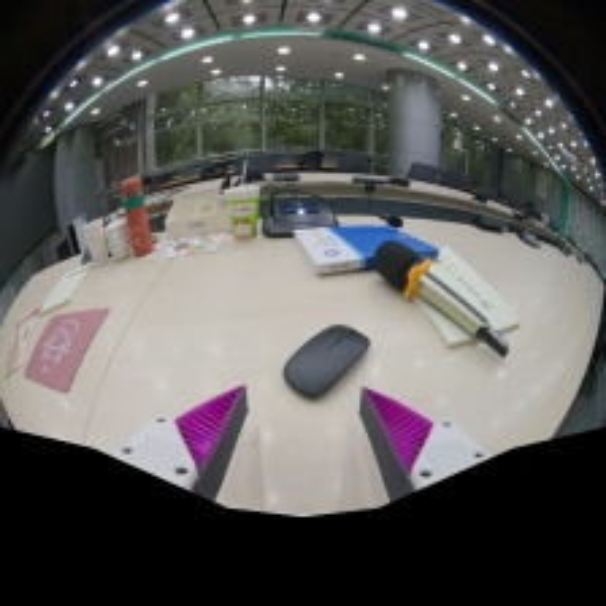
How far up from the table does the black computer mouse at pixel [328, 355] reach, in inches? 0.8
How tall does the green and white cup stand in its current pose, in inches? 5.2
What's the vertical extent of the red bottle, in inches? 8.3
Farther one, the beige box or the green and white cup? beige box
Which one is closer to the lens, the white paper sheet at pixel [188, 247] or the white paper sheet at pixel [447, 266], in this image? white paper sheet at pixel [447, 266]
